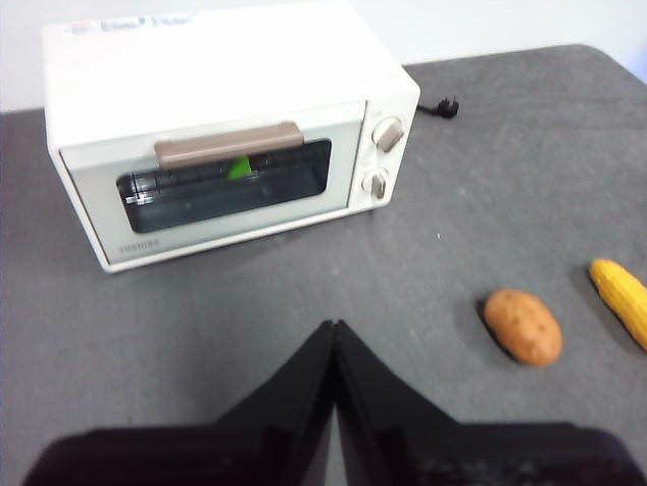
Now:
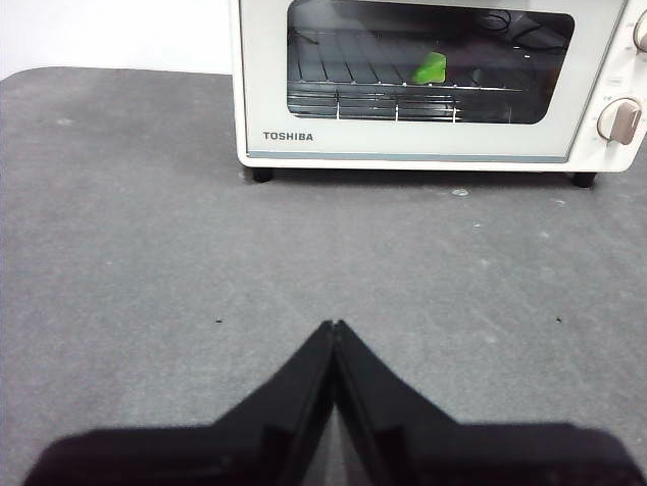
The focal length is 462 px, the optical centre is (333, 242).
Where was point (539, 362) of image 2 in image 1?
hidden
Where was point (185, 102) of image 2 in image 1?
[23, 167]
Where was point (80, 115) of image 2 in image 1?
out of view
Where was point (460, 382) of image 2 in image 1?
hidden
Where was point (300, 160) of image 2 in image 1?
[153, 256]
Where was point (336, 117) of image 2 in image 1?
[173, 226]
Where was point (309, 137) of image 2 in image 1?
[156, 241]
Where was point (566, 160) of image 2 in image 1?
[347, 207]
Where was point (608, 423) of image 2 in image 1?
hidden
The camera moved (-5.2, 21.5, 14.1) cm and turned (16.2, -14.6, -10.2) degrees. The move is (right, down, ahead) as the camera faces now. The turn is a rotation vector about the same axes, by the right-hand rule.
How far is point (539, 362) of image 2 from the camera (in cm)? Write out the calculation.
In image 1: hidden, so can't triangulate
Depth ≈ 27.3 cm
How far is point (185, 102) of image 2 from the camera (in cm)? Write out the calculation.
In image 1: (23, 167)
Lens distortion: small
Corrected for the turn = (23, 167) rotated by (-16.2, 14.6, 10.2) degrees = (180, 263)
Parallax in y = 263 − 102 = 161 px
Pixels from centre = 263 − 242 = 21 px
Depth = (focal length × move down − pixels from centre × move ahead) / parallax = (462 × 21.5 − 21 × 14.1) / 161 = (9933 − 296.1) / 161 = 9636.9 / 161 = 59.9 cm
